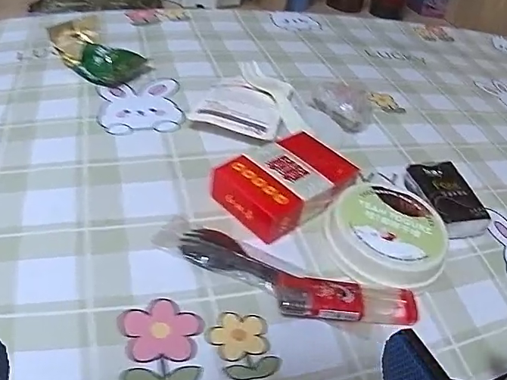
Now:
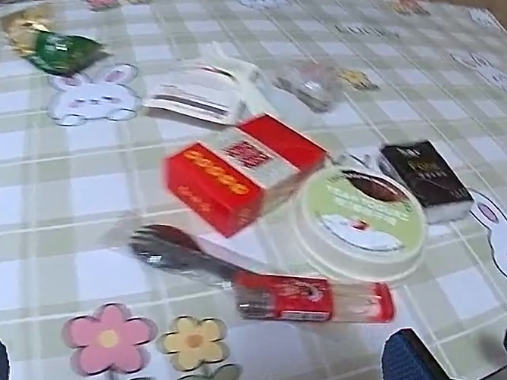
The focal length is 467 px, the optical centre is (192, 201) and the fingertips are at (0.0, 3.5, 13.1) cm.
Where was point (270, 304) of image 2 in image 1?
[308, 303]
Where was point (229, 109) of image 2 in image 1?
[269, 125]
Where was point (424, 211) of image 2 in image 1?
[446, 226]
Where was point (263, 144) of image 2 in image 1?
[301, 159]
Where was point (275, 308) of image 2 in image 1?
[312, 307]
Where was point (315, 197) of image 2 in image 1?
[349, 209]
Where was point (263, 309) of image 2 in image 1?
[302, 308]
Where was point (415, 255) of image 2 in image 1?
[437, 265]
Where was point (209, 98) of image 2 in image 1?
[250, 115]
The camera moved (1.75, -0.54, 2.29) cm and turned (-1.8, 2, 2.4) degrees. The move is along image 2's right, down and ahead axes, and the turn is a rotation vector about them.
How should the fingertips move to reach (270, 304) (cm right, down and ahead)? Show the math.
Match in image 1: (308, 303)
Lens distortion: too large to triangulate
Depth by eye ≈ 21.2 cm
Right of the camera ≈ 3.7 cm
Down from the camera ≈ 4.8 cm
From the fingertips = (right, down, depth) - fingertips = (3.7, 4.8, 21.2) - (0.0, 3.5, 13.1) = (3.7, 1.3, 8.1) cm
Would the fingertips close on that exact spot? no
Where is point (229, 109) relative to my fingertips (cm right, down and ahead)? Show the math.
Match in image 1: (269, 125)
Lens distortion: small
With the camera's turn undone = (269, 125) rotated by (1.8, -2, -2.4) degrees = (249, 107)
Shift in x = 249 - 229 = 20 px
Pixels from centre = 249 - 192 = 57 px
Depth = (focal length * move right - pixels from centre * move ahead) / shift = (467 * 1.75 - 57 * 2.29) / 20 = (817.25 - 130.53) / 20 = 686.72 / 20 = 34.3 cm
Right of the camera ≈ 2.8 cm
Down from the camera ≈ -6.9 cm
From the fingertips = (right, down, depth) - fingertips = (2.8, -6.9, 34.3) - (0.0, 3.5, 13.1) = (2.8, -10.4, 21.2) cm
Would the fingertips close on that exact spot? no
